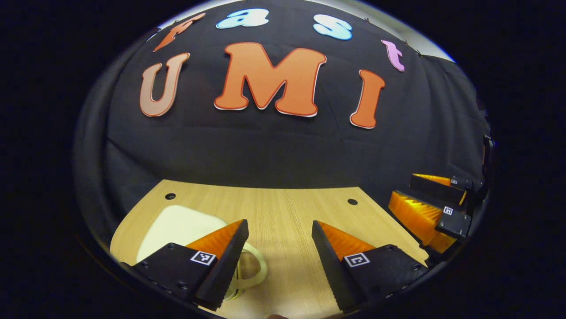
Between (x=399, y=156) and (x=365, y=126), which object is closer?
(x=365, y=126)

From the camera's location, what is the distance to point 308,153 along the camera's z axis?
58.5cm

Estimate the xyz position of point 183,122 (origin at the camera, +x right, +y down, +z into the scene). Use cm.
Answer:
(-37.5, -17.3, 42.7)

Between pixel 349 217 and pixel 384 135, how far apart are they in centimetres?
51.1

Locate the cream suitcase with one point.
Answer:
(177, 228)

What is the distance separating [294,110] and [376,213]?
0.667 meters

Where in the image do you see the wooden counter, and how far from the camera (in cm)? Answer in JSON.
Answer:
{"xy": [287, 208], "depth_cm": 58.7}

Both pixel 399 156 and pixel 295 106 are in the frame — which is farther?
pixel 399 156

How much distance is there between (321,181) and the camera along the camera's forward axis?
0.682m

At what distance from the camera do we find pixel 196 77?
1.160 ft

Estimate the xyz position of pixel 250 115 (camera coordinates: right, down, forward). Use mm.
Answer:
(-110, -190, 471)

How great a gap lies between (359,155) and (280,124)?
44.1cm

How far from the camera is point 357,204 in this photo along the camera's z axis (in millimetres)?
634

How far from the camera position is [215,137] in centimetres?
48.6

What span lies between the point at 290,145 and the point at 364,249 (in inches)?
19.92

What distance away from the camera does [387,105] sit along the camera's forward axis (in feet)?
1.676

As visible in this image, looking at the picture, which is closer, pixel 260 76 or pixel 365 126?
pixel 260 76

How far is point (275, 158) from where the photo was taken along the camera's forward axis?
0.575m

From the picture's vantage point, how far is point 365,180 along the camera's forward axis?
74.6cm
